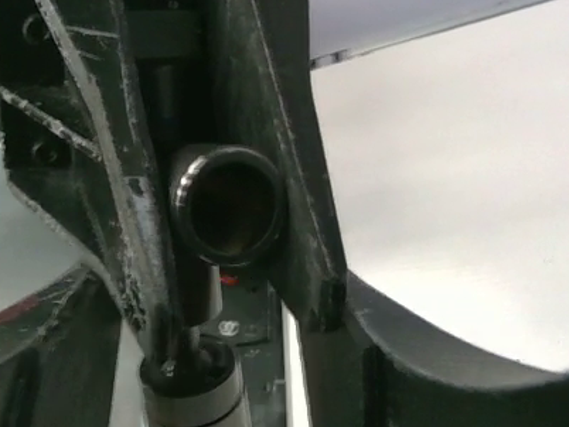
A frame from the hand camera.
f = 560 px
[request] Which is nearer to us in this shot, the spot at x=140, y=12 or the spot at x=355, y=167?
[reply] the spot at x=140, y=12
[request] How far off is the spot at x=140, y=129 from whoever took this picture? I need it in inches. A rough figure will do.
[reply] 4 inches
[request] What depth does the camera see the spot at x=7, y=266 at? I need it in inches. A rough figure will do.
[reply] 26 inches
